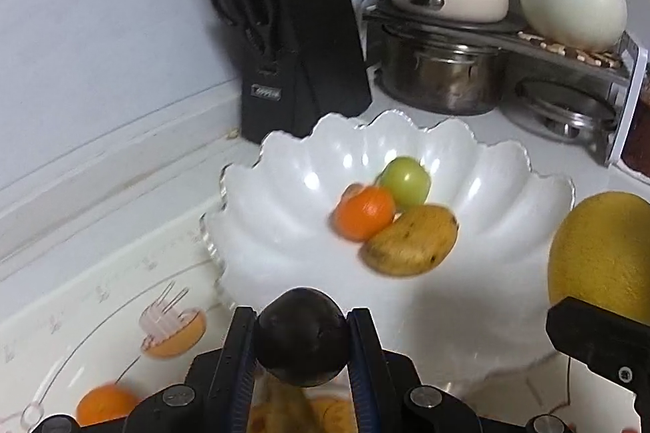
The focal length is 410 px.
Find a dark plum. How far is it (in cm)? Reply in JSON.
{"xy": [303, 345], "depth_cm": 10.6}
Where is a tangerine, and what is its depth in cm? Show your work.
Location: (365, 213)
Edges: (336, 233), (390, 193)
Apparent size = √((390 - 336)² + (233 - 193)²) = 67 px
Physical size ≈ 5.3 cm
Distance = focal length · physical size / apparent size = 410 · 5.3 / 67 = 32.4 cm
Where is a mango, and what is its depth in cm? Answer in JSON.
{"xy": [415, 240], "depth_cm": 28.5}
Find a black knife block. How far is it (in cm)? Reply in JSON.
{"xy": [300, 43], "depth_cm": 39.0}
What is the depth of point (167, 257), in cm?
33.8
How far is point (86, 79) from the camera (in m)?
0.355
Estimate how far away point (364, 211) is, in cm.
31.0
